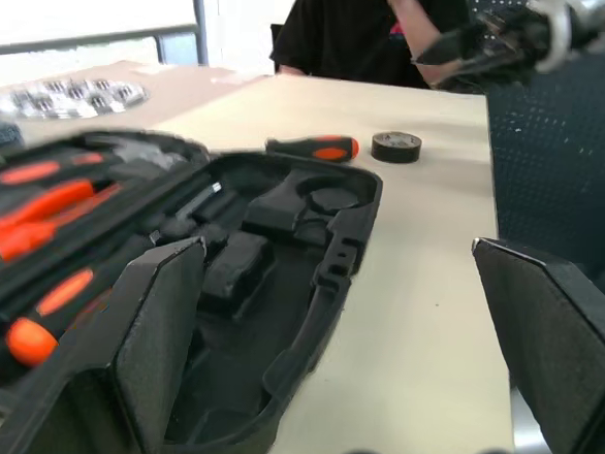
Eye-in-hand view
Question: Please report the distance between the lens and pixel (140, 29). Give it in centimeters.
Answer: 120.2 centimeters

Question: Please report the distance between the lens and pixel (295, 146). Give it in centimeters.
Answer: 39.7 centimeters

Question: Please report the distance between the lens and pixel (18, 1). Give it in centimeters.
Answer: 87.2 centimeters

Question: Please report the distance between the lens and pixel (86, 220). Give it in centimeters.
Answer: 24.2 centimeters

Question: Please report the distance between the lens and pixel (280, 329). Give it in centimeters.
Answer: 19.5 centimeters

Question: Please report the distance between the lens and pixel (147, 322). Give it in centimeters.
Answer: 6.8 centimeters

